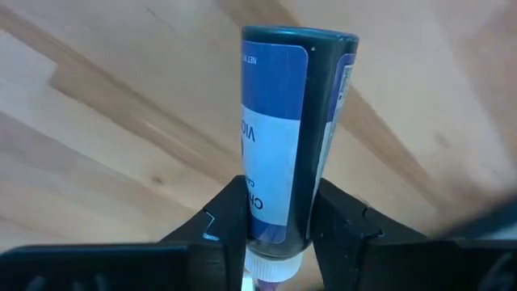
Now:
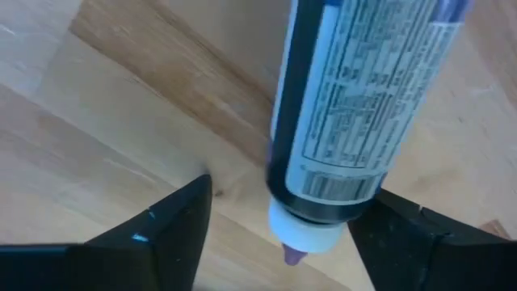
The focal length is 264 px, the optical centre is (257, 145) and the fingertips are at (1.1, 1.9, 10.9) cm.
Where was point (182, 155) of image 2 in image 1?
[129, 155]
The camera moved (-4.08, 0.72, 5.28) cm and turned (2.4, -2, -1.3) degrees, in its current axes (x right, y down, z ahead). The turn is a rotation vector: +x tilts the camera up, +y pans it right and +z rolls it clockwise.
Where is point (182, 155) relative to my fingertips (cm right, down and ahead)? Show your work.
Match in image 1: (129, 155)
Lens distortion: small
Corrected for the turn = (129, 155) rotated by (-2.4, 2, 1.3) degrees = (140, 163)
Parallax in x = 140 - 182 = -42 px
Pixels from centre = 140 - 257 = -117 px
Depth = (focal length * move right - pixels from centre * move ahead) / parallax = (264 * (-4.08) - (-117) * 5.28) / (-42) = (-1077.12 - (-617.76)) / (-42) = -459.36 / (-42) = 10.9 cm
Right of the camera = (x - centre x) * depth / focal length = (182 - 257) * 10.9 / 264 = -3.1 cm
Down from the camera = (y - centre y) * depth / focal length = (155 - 145) * 10.9 / 264 = 0.4 cm
Offset = (right, down, depth) - fingertips = (-3.1, 0.4, 10.9) - (1.1, 1.9, 10.9) = (-4.2, -1.5, 0.0) cm
Would the fingertips close on that exact spot? maybe
